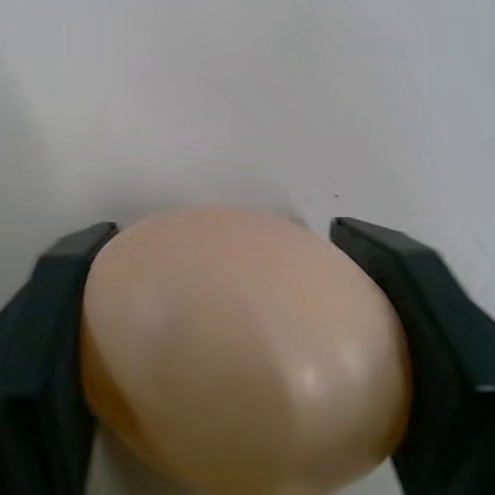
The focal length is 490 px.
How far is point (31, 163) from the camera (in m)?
0.125
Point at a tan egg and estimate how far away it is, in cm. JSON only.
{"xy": [243, 355], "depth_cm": 6.0}
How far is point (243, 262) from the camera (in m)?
0.068
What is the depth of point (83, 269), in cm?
7.3
